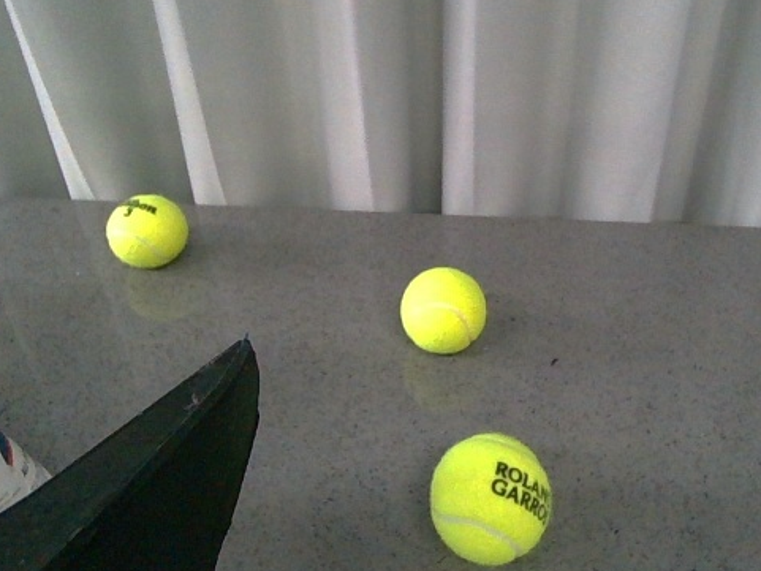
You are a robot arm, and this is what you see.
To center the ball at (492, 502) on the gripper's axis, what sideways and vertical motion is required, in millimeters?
9 mm to the right; 221 mm down.
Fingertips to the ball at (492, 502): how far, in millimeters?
259 mm.
